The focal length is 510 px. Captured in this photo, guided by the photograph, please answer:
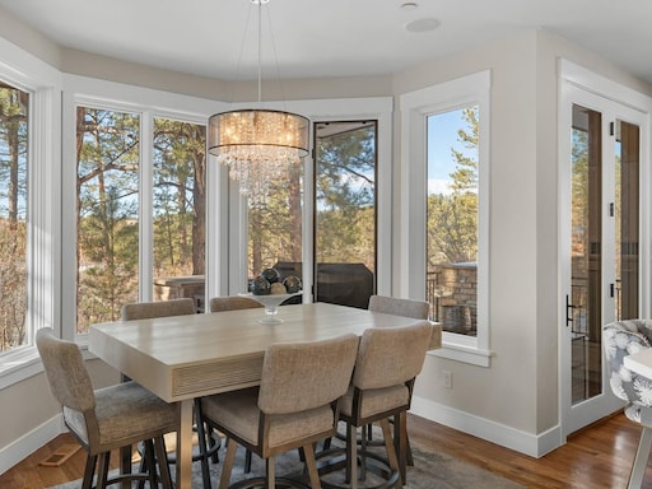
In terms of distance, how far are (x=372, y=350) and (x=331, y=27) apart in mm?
2094

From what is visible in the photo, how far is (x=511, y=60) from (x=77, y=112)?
3.05 meters

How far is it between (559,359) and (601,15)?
216cm

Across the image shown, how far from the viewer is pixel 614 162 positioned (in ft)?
13.3

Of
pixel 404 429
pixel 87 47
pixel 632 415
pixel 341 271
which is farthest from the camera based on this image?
pixel 341 271

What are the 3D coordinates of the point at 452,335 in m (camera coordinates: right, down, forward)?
(0.95, 0.68, 3.88)

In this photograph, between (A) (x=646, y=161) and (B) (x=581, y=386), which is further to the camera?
(A) (x=646, y=161)

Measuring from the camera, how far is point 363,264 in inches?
172

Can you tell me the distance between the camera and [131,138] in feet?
12.8

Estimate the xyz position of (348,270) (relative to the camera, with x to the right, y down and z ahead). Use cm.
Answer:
(19, 22, 440)

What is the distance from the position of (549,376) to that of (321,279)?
190 cm

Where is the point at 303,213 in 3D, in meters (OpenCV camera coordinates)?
(-0.20, -0.27, 4.41)

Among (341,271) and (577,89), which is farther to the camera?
(341,271)

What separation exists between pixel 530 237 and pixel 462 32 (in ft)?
4.55

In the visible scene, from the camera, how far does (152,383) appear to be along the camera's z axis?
1.99 meters

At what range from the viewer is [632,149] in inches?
170

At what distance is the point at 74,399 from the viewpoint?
1.93 m

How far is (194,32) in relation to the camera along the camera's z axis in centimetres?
328

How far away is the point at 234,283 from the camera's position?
4376 mm

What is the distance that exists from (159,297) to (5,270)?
118cm

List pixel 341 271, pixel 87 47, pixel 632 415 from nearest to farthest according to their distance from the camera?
pixel 632 415 → pixel 87 47 → pixel 341 271

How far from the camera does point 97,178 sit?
12.3ft
